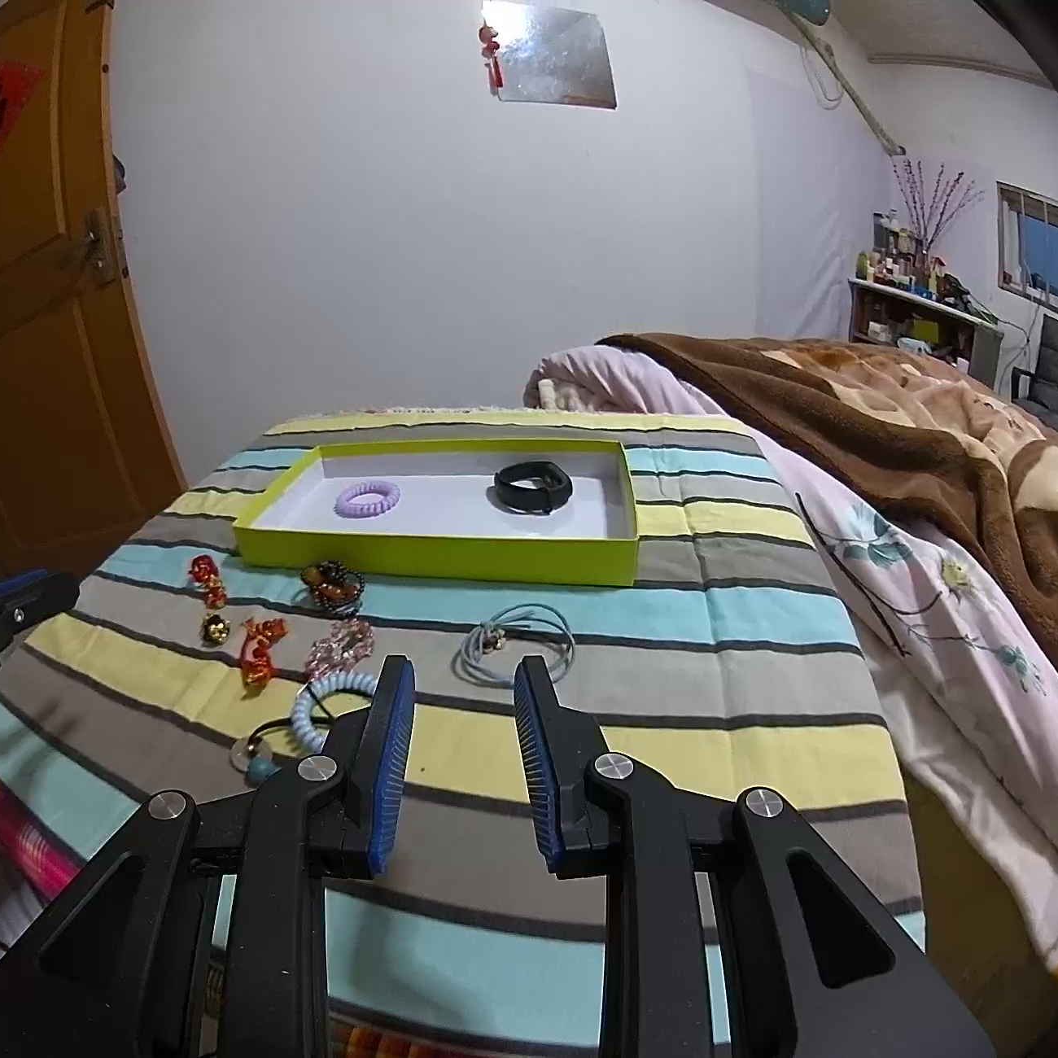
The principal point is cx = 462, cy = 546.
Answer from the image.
so where's the jewelry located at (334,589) relative to the camera? x, y, z please, in inches, axes x right, y up, z backward.
(-3.0, -1.0, -12.0)
Relative to the camera, what is the 3D location of the black wristband? Give three values in inches along the axes x right, y up, z backward.
(2.5, 1.5, -14.2)
